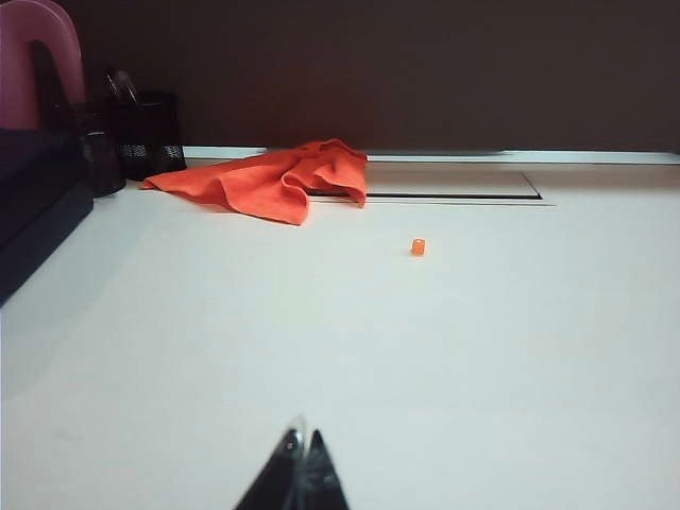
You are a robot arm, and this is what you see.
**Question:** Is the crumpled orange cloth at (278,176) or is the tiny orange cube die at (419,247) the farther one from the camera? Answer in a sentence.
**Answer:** Ranking the crumpled orange cloth at (278,176) and the tiny orange cube die at (419,247) by depth, the farther comes out as the crumpled orange cloth.

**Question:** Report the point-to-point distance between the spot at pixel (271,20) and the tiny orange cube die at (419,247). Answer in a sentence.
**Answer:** As the crow flies, the spot at pixel (271,20) to the tiny orange cube die at (419,247) is 36.2 cm.

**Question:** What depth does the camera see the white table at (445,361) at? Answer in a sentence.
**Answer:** Measured from the camera, the white table at (445,361) is 33.6 cm away.

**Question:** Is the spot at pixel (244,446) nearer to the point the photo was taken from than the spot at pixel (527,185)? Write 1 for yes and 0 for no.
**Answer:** 1

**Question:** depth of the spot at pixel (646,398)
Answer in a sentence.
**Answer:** The spot at pixel (646,398) lies at roughly 30.6 cm from the camera.

